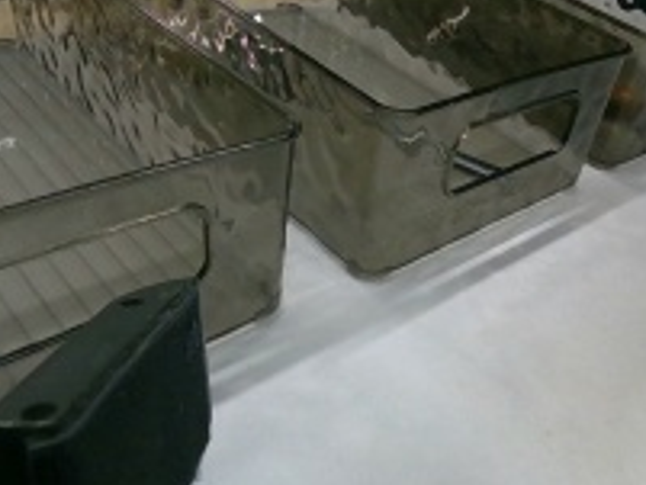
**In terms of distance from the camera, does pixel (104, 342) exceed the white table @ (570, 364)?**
nope

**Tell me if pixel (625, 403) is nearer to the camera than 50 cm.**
yep

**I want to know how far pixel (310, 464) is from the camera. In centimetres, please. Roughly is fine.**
I'd say 21 cm.

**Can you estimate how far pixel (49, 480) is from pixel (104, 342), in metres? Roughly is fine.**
Just about 0.02 m.

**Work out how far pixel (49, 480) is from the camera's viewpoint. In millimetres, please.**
It's 65 mm away.

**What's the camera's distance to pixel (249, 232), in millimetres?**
Depth: 227 mm.

